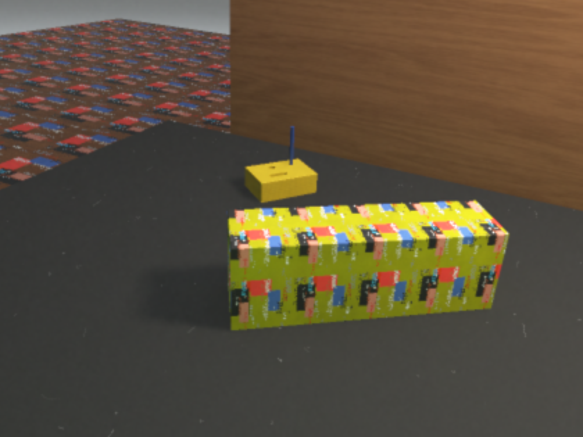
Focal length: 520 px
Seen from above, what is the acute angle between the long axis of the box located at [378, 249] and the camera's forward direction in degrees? 80
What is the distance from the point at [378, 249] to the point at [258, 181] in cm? 27.1
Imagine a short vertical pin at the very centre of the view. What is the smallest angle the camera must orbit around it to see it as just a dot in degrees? 61
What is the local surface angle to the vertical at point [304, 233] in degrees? 90
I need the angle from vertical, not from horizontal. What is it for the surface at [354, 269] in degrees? 0
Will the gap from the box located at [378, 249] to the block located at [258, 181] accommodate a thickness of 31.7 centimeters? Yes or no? No.
